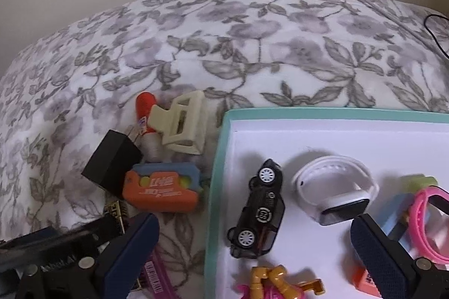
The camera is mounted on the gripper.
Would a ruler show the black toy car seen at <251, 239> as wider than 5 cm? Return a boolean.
False
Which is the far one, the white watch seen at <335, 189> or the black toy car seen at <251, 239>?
The white watch
